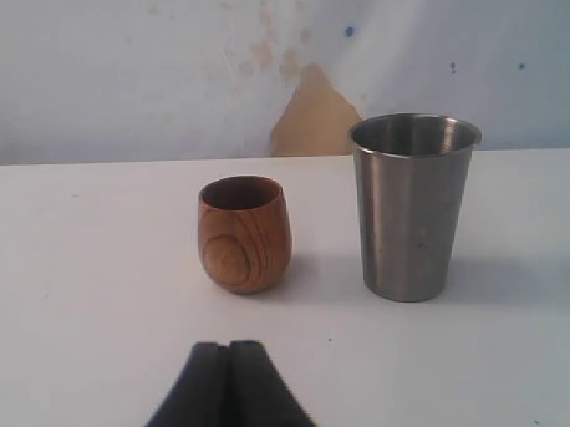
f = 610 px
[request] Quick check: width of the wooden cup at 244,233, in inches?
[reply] 2.8 in wide.
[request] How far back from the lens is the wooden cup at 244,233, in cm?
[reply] The depth is 44.3 cm.
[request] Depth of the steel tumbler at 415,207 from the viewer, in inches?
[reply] The depth is 16.1 in.
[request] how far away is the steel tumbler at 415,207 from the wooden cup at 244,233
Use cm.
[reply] Looks like 11.8 cm.
